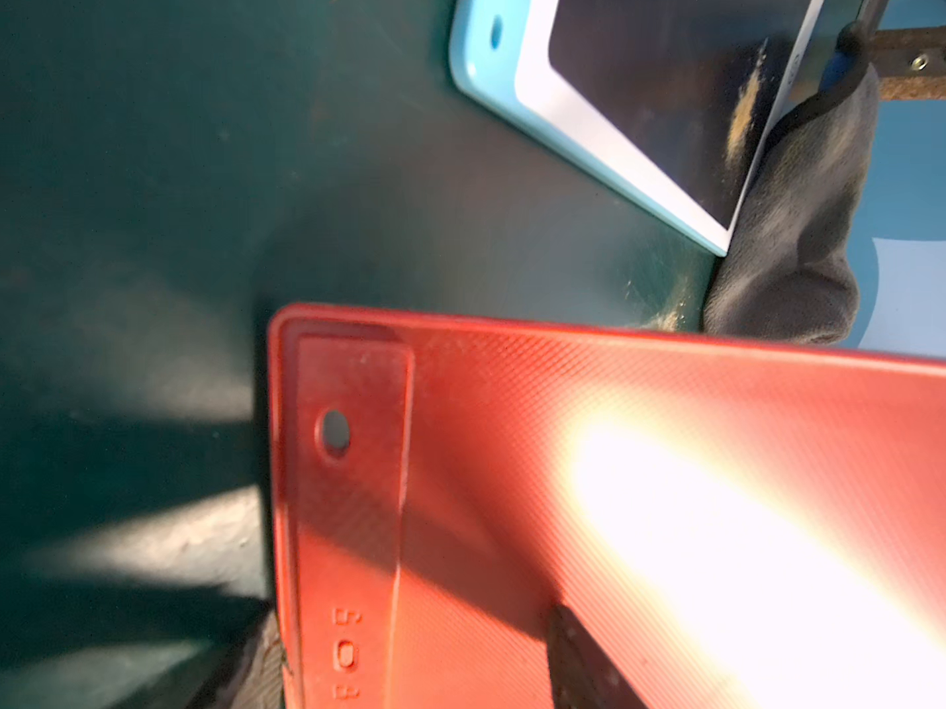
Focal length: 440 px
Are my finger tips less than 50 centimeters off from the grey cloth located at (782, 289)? yes
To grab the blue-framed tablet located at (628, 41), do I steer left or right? right
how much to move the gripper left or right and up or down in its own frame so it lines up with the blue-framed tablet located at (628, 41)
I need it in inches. right: 2.1 / up: 4.1
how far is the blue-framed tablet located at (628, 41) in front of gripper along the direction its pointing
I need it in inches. 2.9
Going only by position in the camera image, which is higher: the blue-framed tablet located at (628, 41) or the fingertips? the blue-framed tablet located at (628, 41)
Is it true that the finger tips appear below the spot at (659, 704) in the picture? no
